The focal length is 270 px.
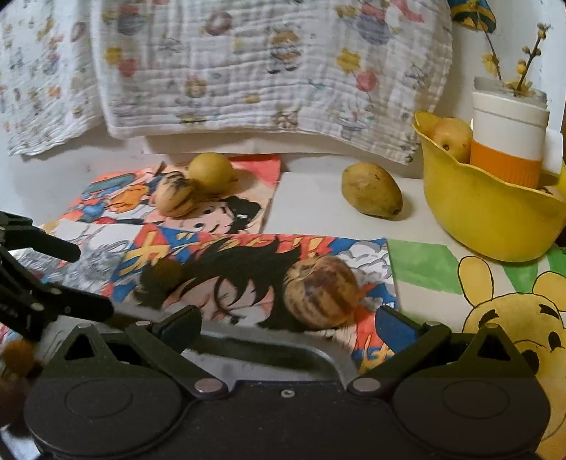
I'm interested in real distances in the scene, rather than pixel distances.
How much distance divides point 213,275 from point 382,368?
7.41 inches

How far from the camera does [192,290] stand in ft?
0.709

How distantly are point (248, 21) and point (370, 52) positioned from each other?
0.476 ft

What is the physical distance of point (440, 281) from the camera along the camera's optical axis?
20.0 cm

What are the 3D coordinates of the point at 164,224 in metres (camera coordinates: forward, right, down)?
(0.305, -0.144, -0.008)

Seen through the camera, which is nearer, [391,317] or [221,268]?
[391,317]

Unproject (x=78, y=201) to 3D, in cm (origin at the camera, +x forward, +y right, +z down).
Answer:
(37.8, -36.6, -5.5)

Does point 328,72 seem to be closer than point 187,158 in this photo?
Yes

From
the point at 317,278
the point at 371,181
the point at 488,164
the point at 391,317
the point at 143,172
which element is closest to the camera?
the point at 391,317

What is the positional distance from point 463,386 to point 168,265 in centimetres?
22.1

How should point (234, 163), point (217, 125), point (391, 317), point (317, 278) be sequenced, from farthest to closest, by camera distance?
point (234, 163) → point (217, 125) → point (317, 278) → point (391, 317)

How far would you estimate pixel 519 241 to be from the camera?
167 millimetres

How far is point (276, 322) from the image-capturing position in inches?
7.36

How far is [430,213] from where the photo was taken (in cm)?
28.0

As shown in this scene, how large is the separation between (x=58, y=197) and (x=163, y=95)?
489mm

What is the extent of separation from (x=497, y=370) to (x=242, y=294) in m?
0.186

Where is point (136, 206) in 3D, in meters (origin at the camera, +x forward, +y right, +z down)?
(0.348, -0.211, -0.036)

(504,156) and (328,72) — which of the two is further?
(328,72)

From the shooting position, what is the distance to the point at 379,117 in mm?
285

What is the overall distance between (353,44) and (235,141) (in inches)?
7.91

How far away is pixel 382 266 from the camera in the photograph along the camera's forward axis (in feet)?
0.705

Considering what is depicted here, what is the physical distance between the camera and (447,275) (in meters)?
0.204

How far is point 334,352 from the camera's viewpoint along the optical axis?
0.149 m
